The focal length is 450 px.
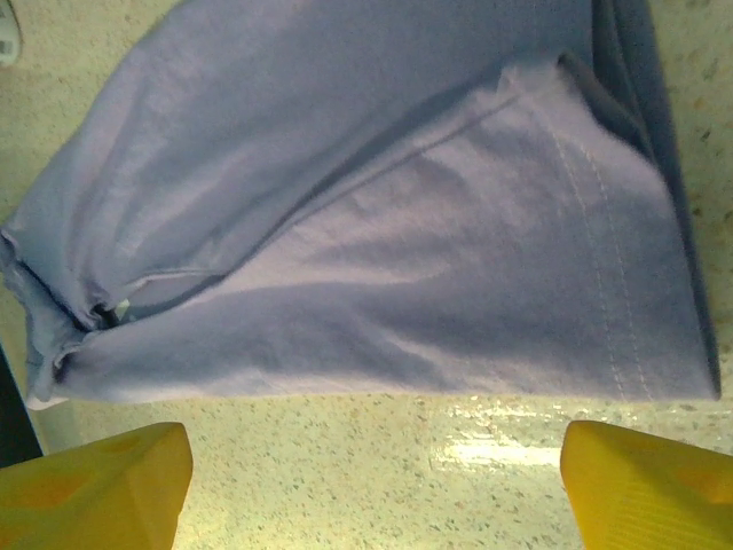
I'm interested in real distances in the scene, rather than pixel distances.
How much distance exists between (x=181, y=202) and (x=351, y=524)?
20.6cm

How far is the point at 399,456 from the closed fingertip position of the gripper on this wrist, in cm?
12.3

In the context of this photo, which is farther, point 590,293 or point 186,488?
point 590,293

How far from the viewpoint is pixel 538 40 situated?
0.418 feet

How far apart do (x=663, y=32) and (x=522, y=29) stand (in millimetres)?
36

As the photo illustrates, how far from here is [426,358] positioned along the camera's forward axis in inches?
6.59

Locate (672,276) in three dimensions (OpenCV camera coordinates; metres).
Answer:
(0.084, -0.001, 0.122)

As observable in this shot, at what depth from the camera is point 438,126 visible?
0.133m

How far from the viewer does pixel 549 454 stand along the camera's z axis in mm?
159

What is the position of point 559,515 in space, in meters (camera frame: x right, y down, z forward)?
(0.070, 0.087, 0.163)

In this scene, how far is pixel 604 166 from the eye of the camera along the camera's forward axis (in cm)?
12.4

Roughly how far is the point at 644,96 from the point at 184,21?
0.689 feet

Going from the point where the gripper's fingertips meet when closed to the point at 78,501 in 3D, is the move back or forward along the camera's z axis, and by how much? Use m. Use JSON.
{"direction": "back", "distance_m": 0.030}

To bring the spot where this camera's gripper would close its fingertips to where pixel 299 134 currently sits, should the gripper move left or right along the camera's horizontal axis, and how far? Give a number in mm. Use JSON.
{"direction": "left", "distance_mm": 31}

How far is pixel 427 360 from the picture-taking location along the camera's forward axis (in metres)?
0.167

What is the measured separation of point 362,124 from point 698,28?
4.11 inches

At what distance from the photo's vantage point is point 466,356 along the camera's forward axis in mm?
159

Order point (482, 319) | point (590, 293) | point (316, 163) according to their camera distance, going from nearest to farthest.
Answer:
point (590, 293) < point (482, 319) < point (316, 163)

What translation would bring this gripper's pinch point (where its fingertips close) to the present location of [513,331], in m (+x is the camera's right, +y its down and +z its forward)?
(0.049, -0.017, 0.061)

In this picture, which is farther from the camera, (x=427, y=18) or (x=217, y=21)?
(x=217, y=21)

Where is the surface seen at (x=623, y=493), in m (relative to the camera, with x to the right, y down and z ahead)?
(0.042, 0.035, 0.072)

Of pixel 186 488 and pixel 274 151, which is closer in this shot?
pixel 186 488

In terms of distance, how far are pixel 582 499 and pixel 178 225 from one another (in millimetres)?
254

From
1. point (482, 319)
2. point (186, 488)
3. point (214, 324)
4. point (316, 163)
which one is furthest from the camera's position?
point (214, 324)

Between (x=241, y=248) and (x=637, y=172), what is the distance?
0.173 metres

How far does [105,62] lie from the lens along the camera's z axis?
277mm

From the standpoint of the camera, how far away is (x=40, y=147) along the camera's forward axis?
0.376 meters
